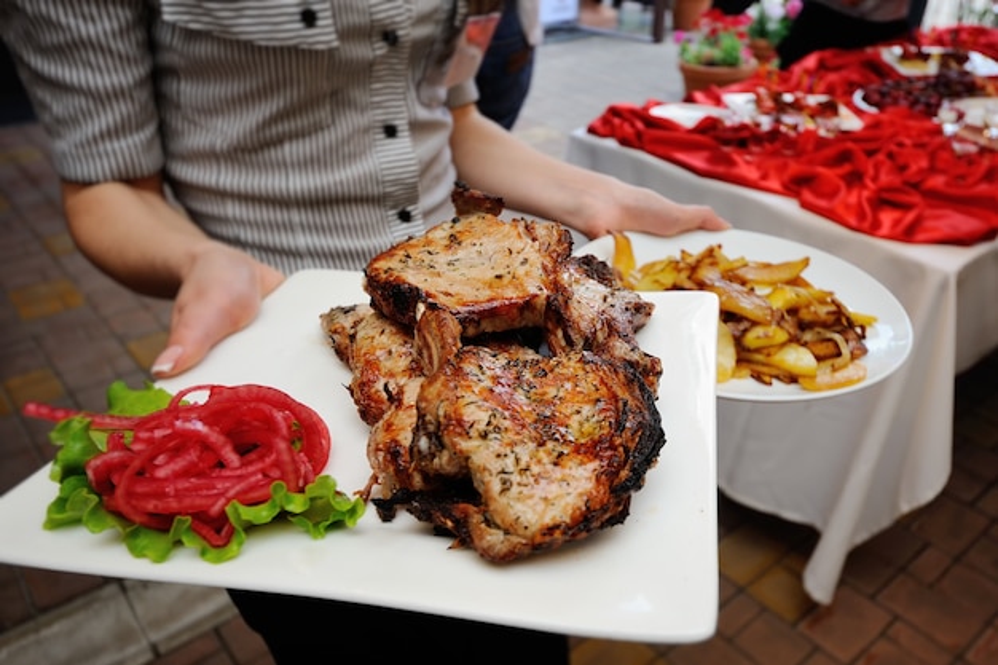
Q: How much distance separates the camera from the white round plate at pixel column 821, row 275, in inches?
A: Close to 32.9 in.
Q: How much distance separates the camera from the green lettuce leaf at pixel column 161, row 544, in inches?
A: Close to 21.0 in.
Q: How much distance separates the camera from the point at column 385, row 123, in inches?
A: Close to 33.1 in.
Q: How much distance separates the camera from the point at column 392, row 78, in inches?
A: Close to 32.9 in.
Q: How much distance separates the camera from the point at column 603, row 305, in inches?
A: Close to 24.9 in.
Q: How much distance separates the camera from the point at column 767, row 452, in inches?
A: Close to 43.6 in.
